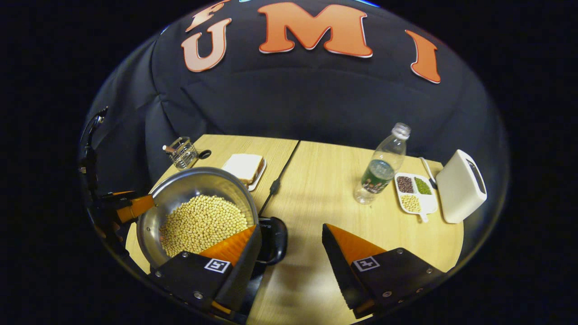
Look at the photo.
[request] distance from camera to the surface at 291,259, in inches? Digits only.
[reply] 9.2
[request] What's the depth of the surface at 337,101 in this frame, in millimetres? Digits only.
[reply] 419
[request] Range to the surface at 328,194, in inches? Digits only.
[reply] 14.3
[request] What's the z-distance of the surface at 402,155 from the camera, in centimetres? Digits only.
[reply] 18.8
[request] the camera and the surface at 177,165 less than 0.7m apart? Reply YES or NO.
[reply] YES
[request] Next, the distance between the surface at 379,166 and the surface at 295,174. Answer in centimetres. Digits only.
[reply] 24.1
